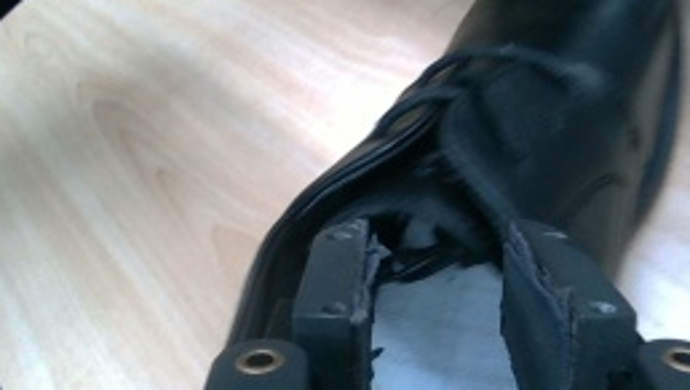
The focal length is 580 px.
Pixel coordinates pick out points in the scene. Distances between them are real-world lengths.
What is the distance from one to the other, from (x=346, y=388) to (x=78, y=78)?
1.234 ft

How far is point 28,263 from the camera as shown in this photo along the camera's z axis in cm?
32.5

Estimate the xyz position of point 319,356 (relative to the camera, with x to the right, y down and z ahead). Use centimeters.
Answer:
(-0.3, 2.2, 7.6)

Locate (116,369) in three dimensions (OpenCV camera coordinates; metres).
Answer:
(-0.102, 0.079, 0.264)

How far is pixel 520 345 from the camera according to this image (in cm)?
9.1

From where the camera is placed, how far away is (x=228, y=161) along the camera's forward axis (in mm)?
302

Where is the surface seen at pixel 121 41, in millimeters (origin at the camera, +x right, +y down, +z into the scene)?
(-144, -99, 398)

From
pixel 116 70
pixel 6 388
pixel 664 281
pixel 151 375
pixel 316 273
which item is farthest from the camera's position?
pixel 116 70

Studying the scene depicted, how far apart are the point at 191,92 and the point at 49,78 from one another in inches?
5.18

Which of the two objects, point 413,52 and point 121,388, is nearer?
point 121,388

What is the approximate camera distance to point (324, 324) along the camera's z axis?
0.075 meters

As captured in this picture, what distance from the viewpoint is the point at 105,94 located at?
37.5 centimetres

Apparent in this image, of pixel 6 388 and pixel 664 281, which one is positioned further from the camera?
pixel 6 388

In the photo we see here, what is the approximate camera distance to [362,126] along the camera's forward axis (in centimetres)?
27.8

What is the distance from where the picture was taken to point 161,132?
1.097ft

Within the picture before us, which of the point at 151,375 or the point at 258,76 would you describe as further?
the point at 258,76

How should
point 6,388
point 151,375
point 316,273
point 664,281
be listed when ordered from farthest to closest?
point 6,388 > point 151,375 > point 664,281 > point 316,273

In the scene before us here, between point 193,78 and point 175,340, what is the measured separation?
0.158m

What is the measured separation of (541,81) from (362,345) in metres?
0.099

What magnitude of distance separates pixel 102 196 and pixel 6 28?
22.8cm

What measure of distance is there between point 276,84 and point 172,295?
122 mm

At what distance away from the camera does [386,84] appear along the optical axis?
28.5cm

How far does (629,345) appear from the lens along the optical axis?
70 mm
